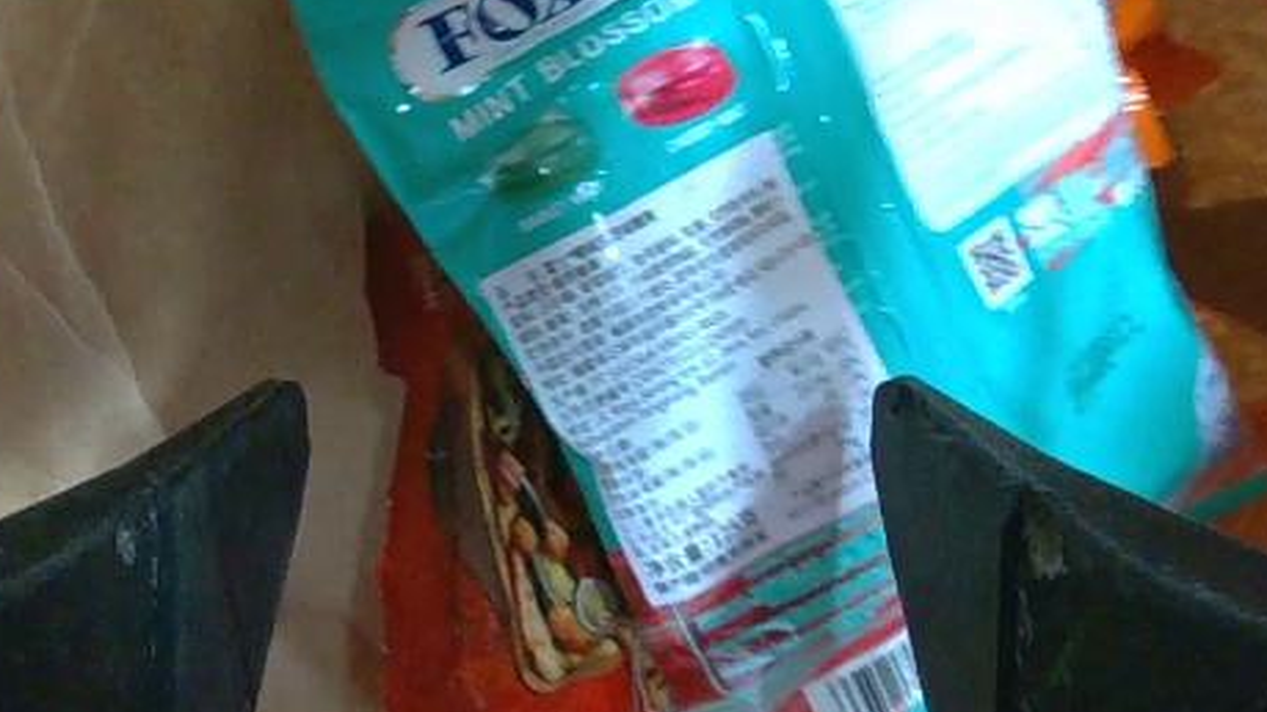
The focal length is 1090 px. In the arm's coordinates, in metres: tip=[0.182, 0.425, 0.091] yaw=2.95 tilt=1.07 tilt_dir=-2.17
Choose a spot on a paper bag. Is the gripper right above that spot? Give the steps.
Paper bag: pixel (20, 147)
Where the gripper would land: (500, 392)
Gap right in the picture ~ -0.063 m
Gap up in the picture ~ 0.038 m
Picture right, in the arm's axes = (cos(yaw), sin(yaw)) = (cos(2.95), sin(2.95)) = (-0.982, 0.190)
Picture up, in the arm's axes = (-sin(yaw), cos(yaw)) = (-0.190, -0.982)
Move = gap right * picture right + gap up * picture up = -0.063 * (-0.982, 0.190) + 0.038 * (-0.190, -0.982) = (0.055, -0.049) m
Goal = tip + move = (0.182, 0.425) + (0.055, -0.049) = (0.237, 0.376) m
Length of the move = sqrt(0.055**2 + (-0.049)**2) = 0.074 m
Lined up (within 0.02 m)? 0.074 >= 0.02, so no
